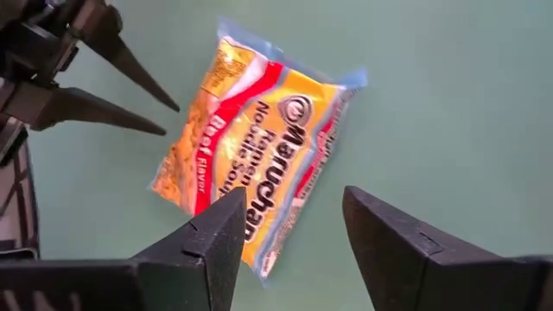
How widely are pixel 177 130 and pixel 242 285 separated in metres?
0.136

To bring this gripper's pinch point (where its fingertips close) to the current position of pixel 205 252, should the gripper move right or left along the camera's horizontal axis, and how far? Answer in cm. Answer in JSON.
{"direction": "left", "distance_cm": 2.6}

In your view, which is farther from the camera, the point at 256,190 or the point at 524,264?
the point at 256,190

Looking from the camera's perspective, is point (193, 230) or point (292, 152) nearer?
point (193, 230)

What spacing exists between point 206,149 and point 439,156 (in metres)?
0.144

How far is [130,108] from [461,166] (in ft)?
0.899

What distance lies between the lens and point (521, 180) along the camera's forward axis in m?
0.143

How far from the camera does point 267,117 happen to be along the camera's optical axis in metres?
0.183

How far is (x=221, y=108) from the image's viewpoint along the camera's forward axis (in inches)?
7.54

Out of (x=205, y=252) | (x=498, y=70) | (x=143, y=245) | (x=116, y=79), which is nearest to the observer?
(x=205, y=252)

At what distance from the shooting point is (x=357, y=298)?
0.547 feet

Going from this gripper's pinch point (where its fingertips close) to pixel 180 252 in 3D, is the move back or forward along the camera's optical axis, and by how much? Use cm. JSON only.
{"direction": "back", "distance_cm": 4.7}

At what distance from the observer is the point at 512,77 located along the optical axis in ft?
0.497

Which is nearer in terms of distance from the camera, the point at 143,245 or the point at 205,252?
the point at 205,252

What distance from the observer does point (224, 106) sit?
0.191 meters

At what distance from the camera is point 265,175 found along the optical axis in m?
0.183

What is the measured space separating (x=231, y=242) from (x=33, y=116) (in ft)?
0.524

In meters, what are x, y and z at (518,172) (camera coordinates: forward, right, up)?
(0.144, 0.125, -0.008)

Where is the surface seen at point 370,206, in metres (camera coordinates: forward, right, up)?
(0.089, 0.030, -0.016)

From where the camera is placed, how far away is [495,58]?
156 mm

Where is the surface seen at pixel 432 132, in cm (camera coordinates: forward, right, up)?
(16.4, 9.1, 1.3)

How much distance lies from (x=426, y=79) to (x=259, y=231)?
13.8 cm

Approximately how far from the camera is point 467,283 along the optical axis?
50mm

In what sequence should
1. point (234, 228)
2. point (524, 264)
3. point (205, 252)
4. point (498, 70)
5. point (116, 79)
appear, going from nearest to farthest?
point (524, 264) → point (205, 252) → point (234, 228) → point (498, 70) → point (116, 79)

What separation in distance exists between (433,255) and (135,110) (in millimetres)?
276

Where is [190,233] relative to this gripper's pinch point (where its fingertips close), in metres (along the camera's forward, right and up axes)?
(-0.038, -0.031, -0.001)

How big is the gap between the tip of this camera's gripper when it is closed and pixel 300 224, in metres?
0.083
